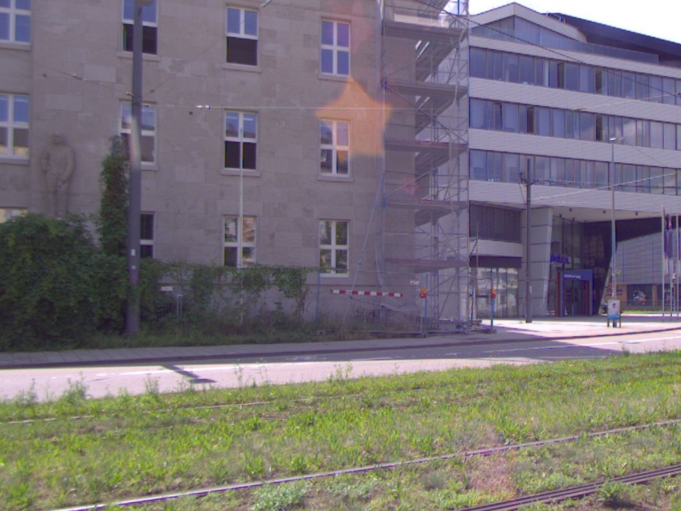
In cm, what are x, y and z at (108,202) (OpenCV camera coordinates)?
(-629, -139, 1966)

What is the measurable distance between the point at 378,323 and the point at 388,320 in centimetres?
78

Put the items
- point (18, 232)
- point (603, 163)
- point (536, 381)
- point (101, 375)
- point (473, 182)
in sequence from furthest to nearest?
1. point (603, 163)
2. point (473, 182)
3. point (18, 232)
4. point (101, 375)
5. point (536, 381)

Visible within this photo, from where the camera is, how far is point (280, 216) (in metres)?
23.9

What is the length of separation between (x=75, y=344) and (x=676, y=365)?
46.6 ft

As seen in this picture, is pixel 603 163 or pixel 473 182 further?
pixel 603 163

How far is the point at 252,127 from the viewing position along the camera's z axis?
24.0 m

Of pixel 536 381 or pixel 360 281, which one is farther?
pixel 360 281

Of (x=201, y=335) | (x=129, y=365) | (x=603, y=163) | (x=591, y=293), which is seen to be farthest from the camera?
(x=591, y=293)

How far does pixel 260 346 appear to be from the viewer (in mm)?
17529

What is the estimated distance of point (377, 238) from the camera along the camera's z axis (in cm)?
2317

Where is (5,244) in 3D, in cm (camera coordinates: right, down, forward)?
(-773, -22, 1704)

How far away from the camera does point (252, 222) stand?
2381 cm

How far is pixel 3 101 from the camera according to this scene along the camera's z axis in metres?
23.0

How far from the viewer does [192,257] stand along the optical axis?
23.3 m

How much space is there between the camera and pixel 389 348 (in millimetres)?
17946

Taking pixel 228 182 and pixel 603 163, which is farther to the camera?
pixel 603 163

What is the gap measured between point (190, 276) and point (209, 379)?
811 cm

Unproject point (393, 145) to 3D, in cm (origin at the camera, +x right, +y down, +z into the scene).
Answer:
(192, -374, 2359)

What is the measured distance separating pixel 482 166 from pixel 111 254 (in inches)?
1651

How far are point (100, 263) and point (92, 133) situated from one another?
657 cm

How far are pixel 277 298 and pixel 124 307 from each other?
6.35 m

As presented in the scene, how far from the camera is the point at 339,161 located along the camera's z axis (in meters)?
30.4
